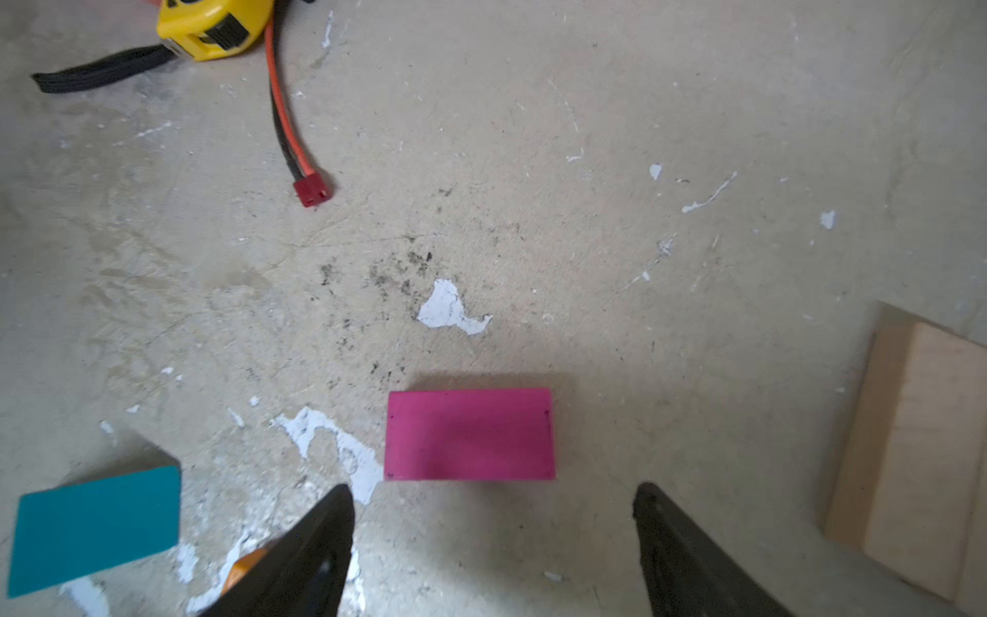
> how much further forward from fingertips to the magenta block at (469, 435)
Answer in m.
0.03 m
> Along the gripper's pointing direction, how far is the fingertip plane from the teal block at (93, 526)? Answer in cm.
2 cm
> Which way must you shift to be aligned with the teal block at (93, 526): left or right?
Left
